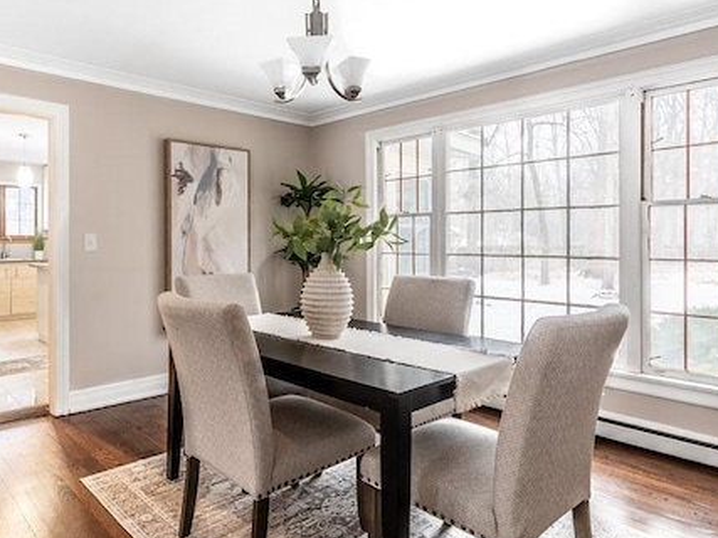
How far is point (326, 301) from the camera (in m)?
2.332
